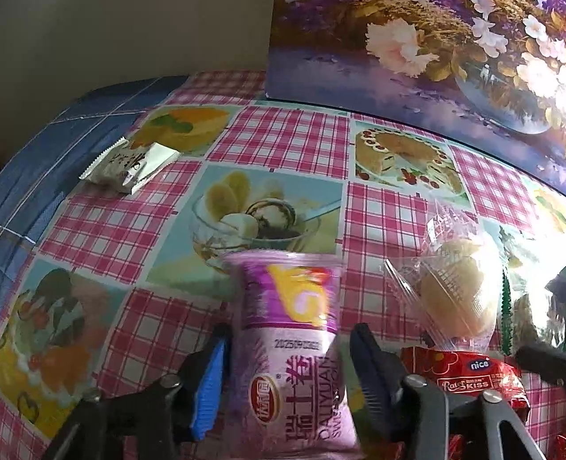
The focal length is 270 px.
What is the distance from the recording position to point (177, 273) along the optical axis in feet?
0.52

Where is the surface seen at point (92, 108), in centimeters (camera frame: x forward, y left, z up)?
(35.7, 33.2, 22.4)

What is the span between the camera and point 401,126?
29.1 cm

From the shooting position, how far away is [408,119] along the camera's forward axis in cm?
29.1

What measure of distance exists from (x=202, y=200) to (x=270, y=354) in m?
0.14

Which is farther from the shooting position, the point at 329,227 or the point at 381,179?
the point at 381,179

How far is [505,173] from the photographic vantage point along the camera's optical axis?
0.840 ft

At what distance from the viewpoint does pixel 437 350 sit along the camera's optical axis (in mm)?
118

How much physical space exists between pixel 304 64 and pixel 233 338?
0.30 metres

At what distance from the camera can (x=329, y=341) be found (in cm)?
10.0

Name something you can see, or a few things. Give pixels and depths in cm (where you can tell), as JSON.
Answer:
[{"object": "purple Swiss-roll packet", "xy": [295, 371], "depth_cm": 9.0}, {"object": "clear-wrapped pale bun", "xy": [457, 305]}, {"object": "red packet", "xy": [475, 374], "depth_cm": 8.9}, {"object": "small white packet", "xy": [131, 165], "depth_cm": 19.8}, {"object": "flower painting", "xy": [446, 34]}, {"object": "checked tablecloth", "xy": [291, 136], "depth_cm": 25.6}]

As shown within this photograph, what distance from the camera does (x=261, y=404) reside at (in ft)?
0.27

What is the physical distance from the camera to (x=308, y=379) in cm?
8.9

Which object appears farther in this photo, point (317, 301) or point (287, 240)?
point (287, 240)

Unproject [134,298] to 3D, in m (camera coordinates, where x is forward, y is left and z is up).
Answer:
(0.145, 0.092, -0.040)

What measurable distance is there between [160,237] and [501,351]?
0.25m

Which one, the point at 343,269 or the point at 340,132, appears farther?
the point at 340,132

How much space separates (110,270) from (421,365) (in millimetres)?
197
